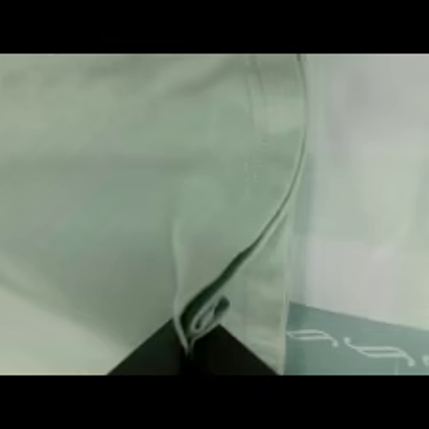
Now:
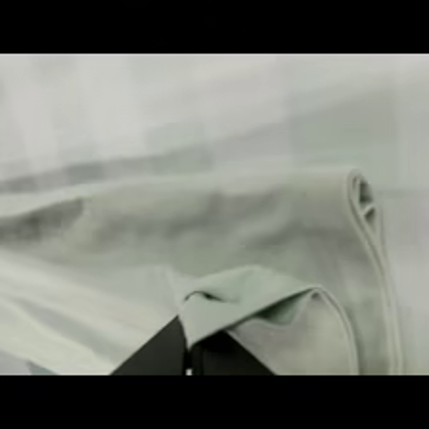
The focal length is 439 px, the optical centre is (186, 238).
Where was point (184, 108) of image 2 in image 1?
out of view
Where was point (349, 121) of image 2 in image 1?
out of view
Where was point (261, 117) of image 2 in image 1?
out of view
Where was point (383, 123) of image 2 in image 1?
out of view
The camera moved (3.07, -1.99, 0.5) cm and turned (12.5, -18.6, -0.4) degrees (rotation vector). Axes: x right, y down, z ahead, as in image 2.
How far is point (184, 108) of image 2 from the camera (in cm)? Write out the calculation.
In image 1: out of view, so can't triangulate
Depth ≈ 20.7 cm
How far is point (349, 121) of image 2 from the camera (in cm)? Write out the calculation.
In image 1: out of view, so can't triangulate
Depth ≈ 15.9 cm
